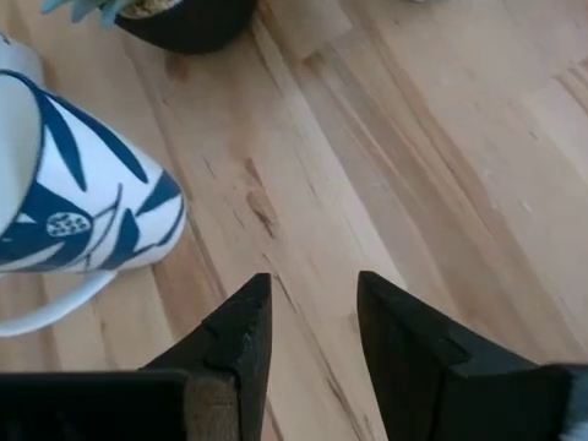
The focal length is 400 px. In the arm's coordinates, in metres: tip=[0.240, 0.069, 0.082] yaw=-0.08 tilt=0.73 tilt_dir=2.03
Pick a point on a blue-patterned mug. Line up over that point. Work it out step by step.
Blue-patterned mug: pixel (42, 196)
Going straight down, the gripper lands at: (381, 303)
Error right in the picture ≈ -0.103 m
Error up in the picture ≈ 0.036 m
Picture right, in the arm's axes = (cos(yaw), sin(yaw)) = (cos(-0.08), sin(-0.08)) = (0.997, -0.080)
Picture up, in the arm's axes = (-sin(yaw), cos(yaw)) = (0.080, 0.997)
Move = error right · picture right + error up · picture up = -0.103 · (0.997, -0.080) + 0.036 · (0.080, 0.997) = (-0.100, 0.044) m
Goal = tip + move = (0.240, 0.069) + (-0.100, 0.044) = (0.140, 0.113) m
Distance to move = √((-0.100)² + 0.044²) = 0.109 m
Lined up to begin with (within 0.02 m)? 0.109 ≥ 0.02, so no
